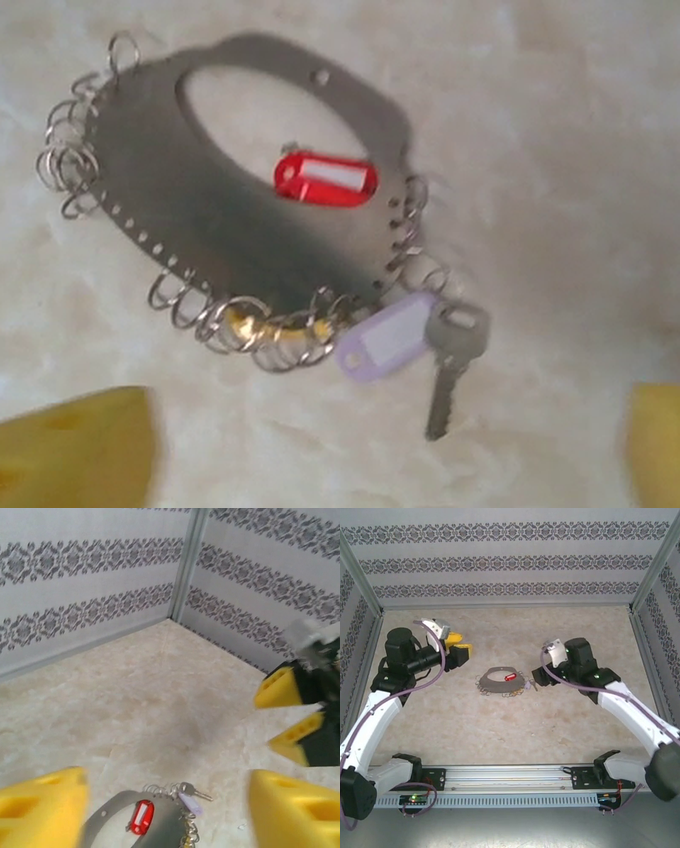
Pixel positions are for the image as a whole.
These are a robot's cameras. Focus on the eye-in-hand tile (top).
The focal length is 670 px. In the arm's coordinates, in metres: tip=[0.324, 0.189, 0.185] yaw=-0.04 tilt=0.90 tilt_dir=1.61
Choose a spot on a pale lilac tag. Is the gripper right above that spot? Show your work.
Pale lilac tag: pixel (385, 343)
Where the gripper would land: (437, 459)
Error right in the picture ≈ -0.019 m
Error up in the picture ≈ 0.043 m
Picture right, in the arm's axes = (cos(yaw), sin(yaw)) = (cos(-0.04), sin(-0.04)) = (0.999, -0.040)
Picture up, in the arm's axes = (-sin(yaw), cos(yaw)) = (0.040, 0.999)
Move = error right * picture right + error up * picture up = -0.019 * (0.999, -0.040) + 0.043 * (0.040, 0.999) = (-0.017, 0.044) m
Goal = tip + move = (0.324, 0.189) + (-0.017, 0.044) = (0.307, 0.233) m
Distance to move = sqrt((-0.017)^2 + 0.044^2) = 0.047 m
Lined up (within 0.02 m)? 0.047 >= 0.02, so no
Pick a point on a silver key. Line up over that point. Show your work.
Silver key: pixel (450, 358)
Where the gripper would land: (437, 459)
Error right in the picture ≈ 0.007 m
Error up in the picture ≈ 0.037 m
Picture right, in the arm's axes = (cos(yaw), sin(yaw)) = (cos(-0.04), sin(-0.04)) = (0.999, -0.040)
Picture up, in the arm's axes = (-sin(yaw), cos(yaw)) = (0.040, 0.999)
Move = error right * picture right + error up * picture up = 0.007 * (0.999, -0.040) + 0.037 * (0.040, 0.999) = (0.008, 0.037) m
Goal = tip + move = (0.324, 0.189) + (0.008, 0.037) = (0.332, 0.226) m
Distance to move = sqrt(0.008^2 + 0.037^2) = 0.038 m
Lined up to begin with (within 0.02 m)? 0.038 >= 0.02, so no
